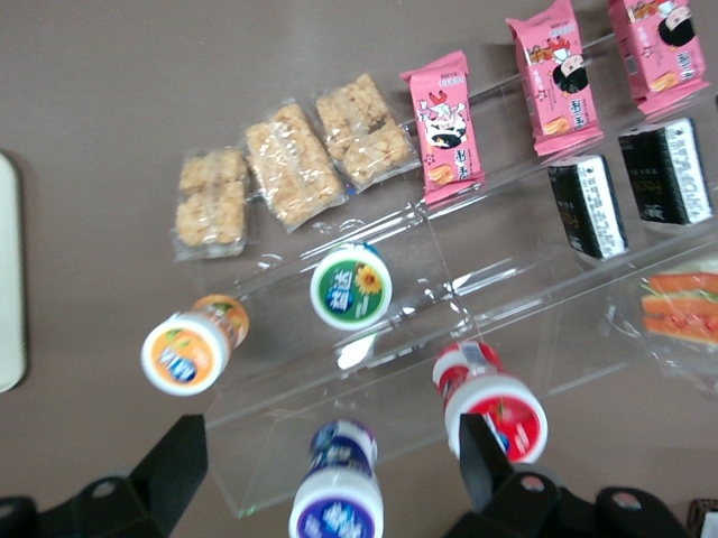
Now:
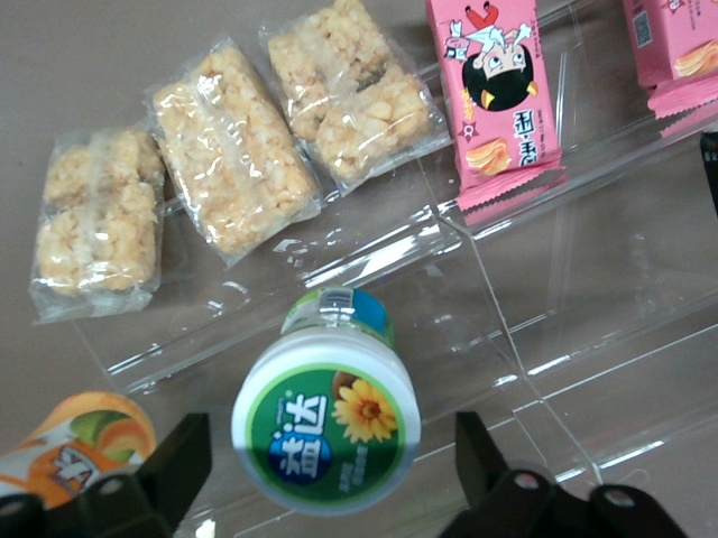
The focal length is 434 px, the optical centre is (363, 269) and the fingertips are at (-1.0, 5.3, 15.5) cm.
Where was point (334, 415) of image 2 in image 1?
[354, 281]
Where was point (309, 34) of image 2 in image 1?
[341, 98]
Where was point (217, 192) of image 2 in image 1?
[283, 188]
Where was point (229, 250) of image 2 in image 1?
[289, 222]
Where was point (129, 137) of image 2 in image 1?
[231, 154]
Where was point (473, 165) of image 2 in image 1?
[432, 178]
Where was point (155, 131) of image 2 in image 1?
[244, 151]
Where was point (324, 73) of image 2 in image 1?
[349, 122]
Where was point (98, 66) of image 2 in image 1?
[210, 110]
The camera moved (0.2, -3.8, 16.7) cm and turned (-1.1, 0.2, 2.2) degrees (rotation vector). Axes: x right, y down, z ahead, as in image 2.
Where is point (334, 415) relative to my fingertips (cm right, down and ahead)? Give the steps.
Match in image 1: (354, 281)
Lens distortion: small
With the camera's turn undone = (354, 281) rotated by (1.1, -0.2, -2.2) degrees = (353, 273)
Shift in y = 273 − 415 = -142 px
Pixels from centre = 273 − 269 = 4 px
Depth = (focal length × move down − pixels from centre × move ahead) ÷ shift = (434 × (-3.8) − 4 × 16.7) ÷ (-142) = (-1649.2 − 66.8) ÷ (-142) = -1716 ÷ (-142) = 12.1 cm
Right of the camera = (x − centre x) × depth ÷ focal length = (334 − 363) × 12.1 ÷ 434 = -0.8 cm
Down from the camera = (y − centre y) × depth ÷ focal length = (415 − 269) × 12.1 ÷ 434 = 4.1 cm
Offset = (right, down, depth) − fingertips = (-0.8, 4.1, 12.1) − (-1.0, 5.3, 15.5) = (0.2, -1.2, -3.4) cm
Between the fingers? maybe
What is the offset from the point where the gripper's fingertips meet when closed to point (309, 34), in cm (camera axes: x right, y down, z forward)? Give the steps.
Match in image 1: (341, 98)
Lens distortion: small
With the camera's turn undone = (341, 98) rotated by (1.1, -0.2, -2.2) degrees = (333, 89)
Shift in y = 89 − 34 = 55 px
Pixels from centre = 89 − 269 = -180 px
Depth = (focal length × move down − pixels from centre × move ahead) ÷ shift = (434 × (-3.8) − (-180) × 16.7) ÷ 55 = (-1649.2 − (-3006)) ÷ 55 = 1356.8 ÷ 55 = 24.7 cm
Right of the camera ≈ -3.2 cm
Down from the camera ≈ -13.6 cm
Offset = (right, down, depth) − fingertips = (-3.2, -13.6, 24.7) − (-1.0, 5.3, 15.5) = (-2.2, -18.9, 9.2) cm
Between the fingers? no
